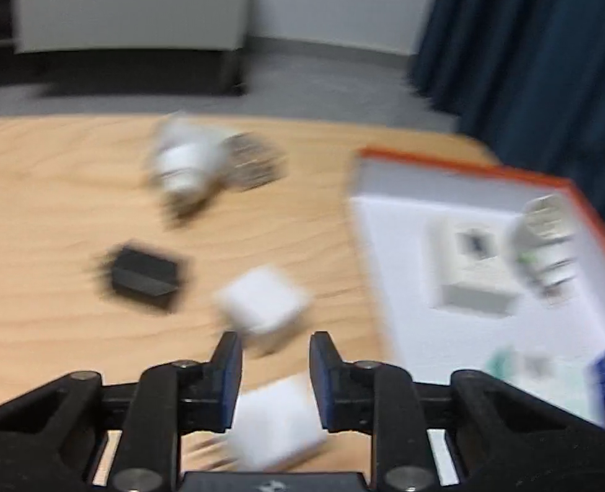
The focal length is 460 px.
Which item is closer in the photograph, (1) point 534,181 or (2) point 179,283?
(2) point 179,283

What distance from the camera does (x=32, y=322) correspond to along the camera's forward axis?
0.804 ft

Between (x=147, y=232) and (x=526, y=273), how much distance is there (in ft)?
1.015

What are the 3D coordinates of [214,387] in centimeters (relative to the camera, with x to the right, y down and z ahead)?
(-2.0, 3.3, 10.3)

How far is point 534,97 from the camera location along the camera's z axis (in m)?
1.148

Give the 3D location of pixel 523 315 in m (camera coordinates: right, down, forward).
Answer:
(0.173, 0.054, 0.332)

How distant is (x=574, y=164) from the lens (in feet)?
3.429

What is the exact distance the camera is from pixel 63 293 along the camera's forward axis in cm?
26.7

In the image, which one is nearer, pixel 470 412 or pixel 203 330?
pixel 470 412

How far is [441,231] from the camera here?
347 millimetres

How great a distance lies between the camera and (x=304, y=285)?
12.43 inches

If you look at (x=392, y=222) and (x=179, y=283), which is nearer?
(x=179, y=283)

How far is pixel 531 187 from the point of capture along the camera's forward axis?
0.412 m

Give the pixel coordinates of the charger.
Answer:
[277,424]

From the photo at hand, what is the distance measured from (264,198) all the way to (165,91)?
42.31 inches

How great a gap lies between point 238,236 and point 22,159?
0.215 metres

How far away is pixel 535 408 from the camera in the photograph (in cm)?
8.2

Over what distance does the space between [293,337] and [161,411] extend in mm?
203
